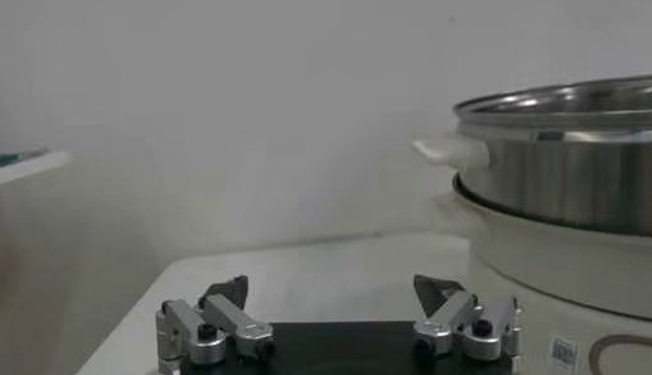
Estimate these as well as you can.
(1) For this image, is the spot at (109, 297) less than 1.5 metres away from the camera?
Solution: Yes.
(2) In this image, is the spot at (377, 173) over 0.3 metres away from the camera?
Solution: Yes.
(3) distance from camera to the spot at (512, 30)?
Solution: About 0.615 metres.
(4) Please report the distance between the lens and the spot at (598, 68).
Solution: About 0.626 metres.
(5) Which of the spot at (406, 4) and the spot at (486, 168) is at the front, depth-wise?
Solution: The spot at (486, 168).
